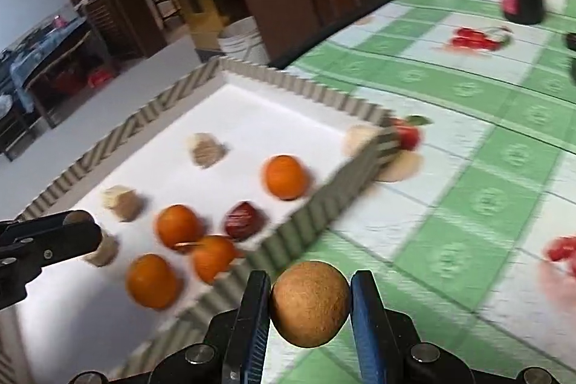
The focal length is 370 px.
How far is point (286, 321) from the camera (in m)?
0.104
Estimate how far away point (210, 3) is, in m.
1.883
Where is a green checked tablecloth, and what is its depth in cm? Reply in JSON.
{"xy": [482, 195], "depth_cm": 21.5}
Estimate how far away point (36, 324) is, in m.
0.233
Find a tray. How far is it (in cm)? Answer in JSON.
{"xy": [301, 237], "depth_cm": 21.9}
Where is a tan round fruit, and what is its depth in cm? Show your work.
Location: (310, 296)
Endpoints: (279, 334), (341, 273)
Size in pixels = √((341 − 279)² + (334 − 273)²) = 87 px
Real size ≈ 2.7 cm
Depth = focal length × real size ÷ size in pixels = 370 × 2.7 ÷ 87 = 11.5 cm
